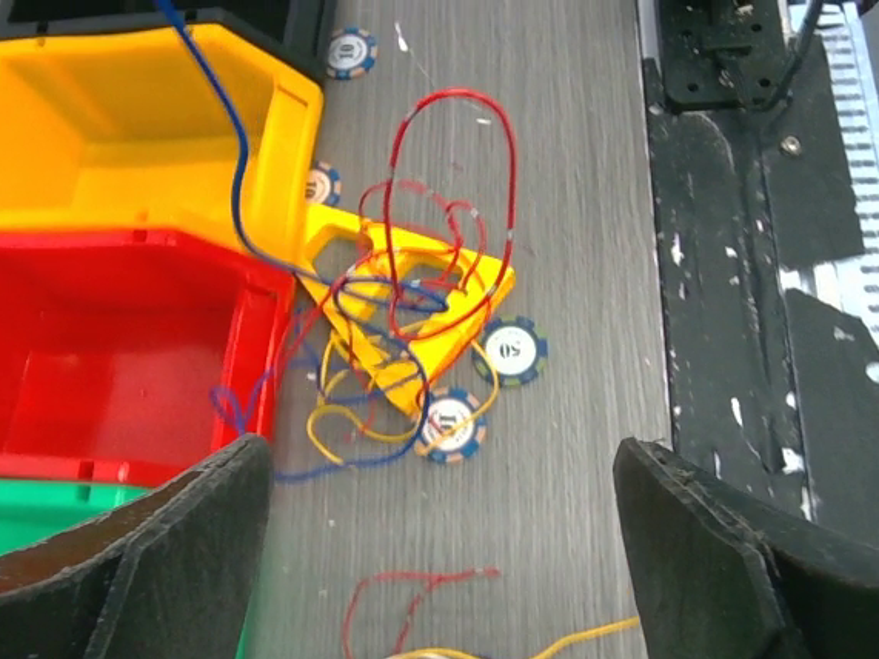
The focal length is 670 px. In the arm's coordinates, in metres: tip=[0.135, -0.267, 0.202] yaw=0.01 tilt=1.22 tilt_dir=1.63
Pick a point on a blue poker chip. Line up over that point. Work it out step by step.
Blue poker chip: at (350, 54)
Spot straight below the gripper: (514, 538)
Error right in the image ≈ -0.098 m
Error up in the image ≈ 0.309 m
Image right, in the arm's axes = (cos(yaw), sin(yaw)) = (cos(0.01), sin(0.01)) = (1.000, 0.010)
Image up, in the arm's axes = (-sin(yaw), cos(yaw)) = (-0.010, 1.000)
Move = error right × image right + error up × image up = -0.098 × (1.000, 0.010) + 0.309 × (-0.010, 1.000) = (-0.101, 0.308) m
Target = tip + move = (0.135, -0.267) + (-0.101, 0.308) = (0.034, 0.041) m
Distance to move = √((-0.101)² + 0.308²) = 0.324 m
Lined up before moving (within 0.02 m)? 0.324 ≥ 0.02, so no
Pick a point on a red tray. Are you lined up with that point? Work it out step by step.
Red tray: at (70, 337)
Spot straight below the gripper: (514, 538)
Error right in the image ≈ -0.259 m
Error up in the image ≈ 0.119 m
Image right, in the arm's axes = (cos(yaw), sin(yaw)) = (cos(0.01), sin(0.01)) = (1.000, 0.010)
Image up, in the arm's axes = (-sin(yaw), cos(yaw)) = (-0.010, 1.000)
Move = error right × image right + error up × image up = -0.259 × (1.000, 0.010) + 0.119 × (-0.010, 1.000) = (-0.260, 0.116) m
Target = tip + move = (0.135, -0.267) + (-0.260, 0.116) = (-0.125, -0.151) m
Distance to move = √((-0.260)² + 0.116²) = 0.285 m
Lined up (within 0.02 m)? 0.285 ≥ 0.02, so no
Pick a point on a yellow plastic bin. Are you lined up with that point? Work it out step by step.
Yellow plastic bin: at (93, 147)
Spot straight below the gripper: (514, 538)
Error right in the image ≈ -0.268 m
Error up in the image ≈ 0.254 m
Image right, in the arm's axes = (cos(yaw), sin(yaw)) = (cos(0.01), sin(0.01)) = (1.000, 0.010)
Image up, in the arm's axes = (-sin(yaw), cos(yaw)) = (-0.010, 1.000)
Move = error right × image right + error up × image up = -0.268 × (1.000, 0.010) + 0.254 × (-0.010, 1.000) = (-0.271, 0.251) m
Target = tip + move = (0.135, -0.267) + (-0.271, 0.251) = (-0.136, -0.016) m
Distance to move = √((-0.271)² + 0.251²) = 0.369 m
Lined up (within 0.02 m)? 0.369 ≥ 0.02, so no
